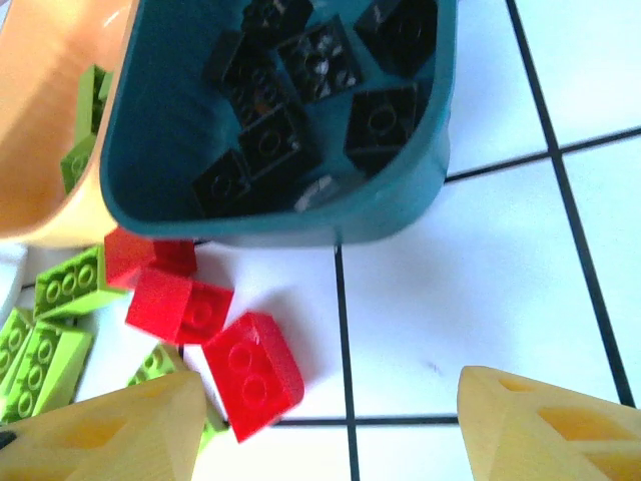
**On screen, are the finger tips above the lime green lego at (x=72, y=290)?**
no

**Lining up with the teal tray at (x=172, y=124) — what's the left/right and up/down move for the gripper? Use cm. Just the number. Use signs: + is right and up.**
[-9, 3]

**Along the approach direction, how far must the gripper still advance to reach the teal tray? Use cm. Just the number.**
16

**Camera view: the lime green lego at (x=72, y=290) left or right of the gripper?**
left

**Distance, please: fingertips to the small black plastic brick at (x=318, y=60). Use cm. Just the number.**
16

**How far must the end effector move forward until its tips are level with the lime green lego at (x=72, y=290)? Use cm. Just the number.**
14

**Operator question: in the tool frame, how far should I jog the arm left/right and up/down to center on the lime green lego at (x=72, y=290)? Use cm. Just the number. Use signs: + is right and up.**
[-16, -6]

